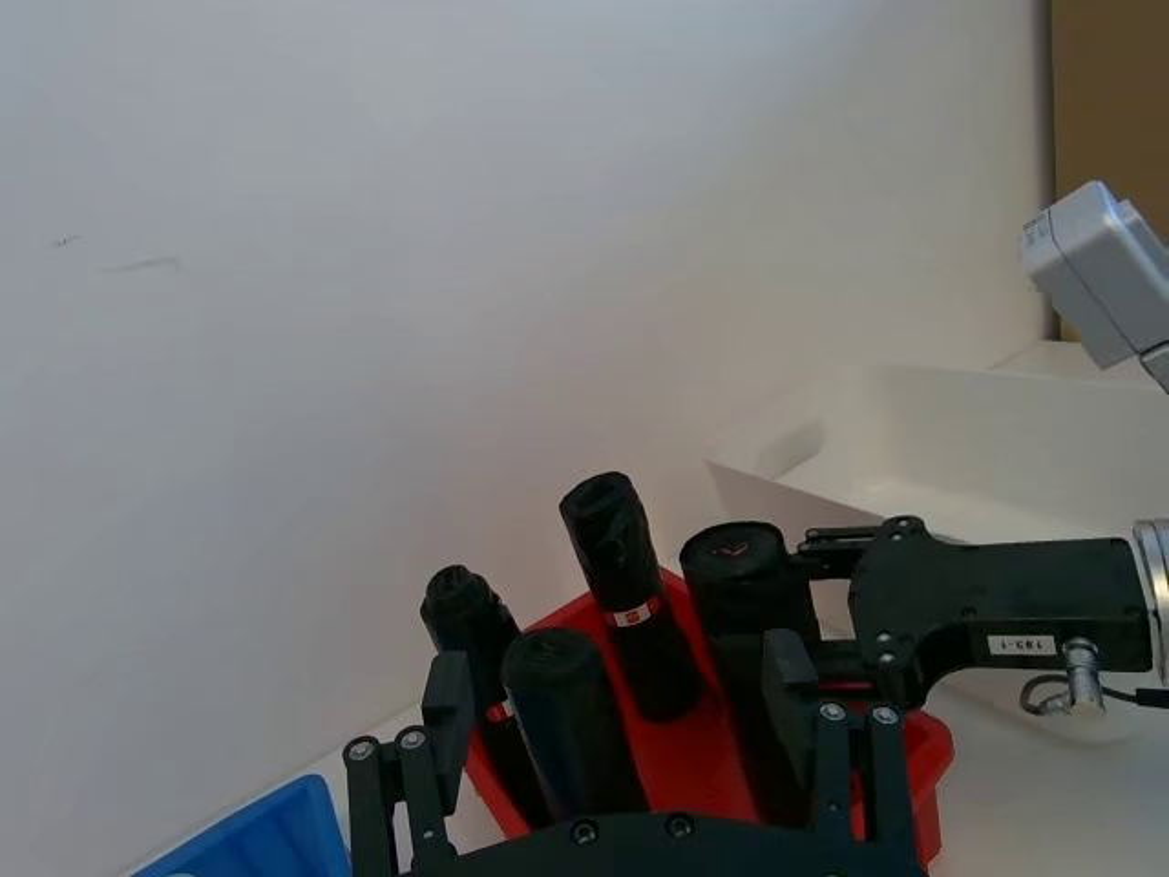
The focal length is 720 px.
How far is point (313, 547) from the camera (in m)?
0.482
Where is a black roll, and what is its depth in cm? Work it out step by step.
Location: (558, 684)
Endpoints: (527, 741), (617, 711)
Apparent size = √((617 − 527)² + (741 − 711)²) = 95 px
True size ≈ 3.7 cm
Depth = focal length × true size / apparent size = 720 × 3.7 / 95 = 28.0 cm
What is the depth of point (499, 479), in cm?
54.2
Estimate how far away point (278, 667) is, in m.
0.485
